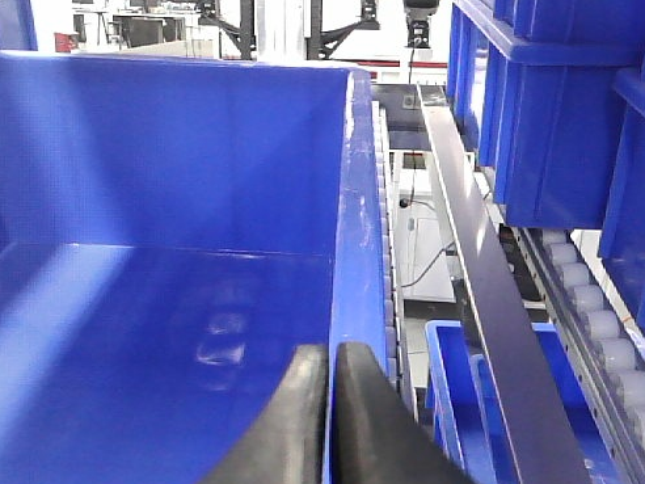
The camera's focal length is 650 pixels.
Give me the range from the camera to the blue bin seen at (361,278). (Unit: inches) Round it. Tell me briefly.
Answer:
9 inches, roughly.
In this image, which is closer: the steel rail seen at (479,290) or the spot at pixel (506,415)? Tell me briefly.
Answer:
The spot at pixel (506,415) is closer to the camera.
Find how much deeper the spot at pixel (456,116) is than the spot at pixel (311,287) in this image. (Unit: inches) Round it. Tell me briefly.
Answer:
Around 15 inches, I think.
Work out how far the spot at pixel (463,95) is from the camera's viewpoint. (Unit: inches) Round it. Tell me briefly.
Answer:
Depth: 35 inches.
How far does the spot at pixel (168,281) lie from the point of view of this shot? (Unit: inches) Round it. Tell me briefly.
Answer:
I'd estimate 21 inches.
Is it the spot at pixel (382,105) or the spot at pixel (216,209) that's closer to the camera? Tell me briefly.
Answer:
That would be the spot at pixel (216,209).
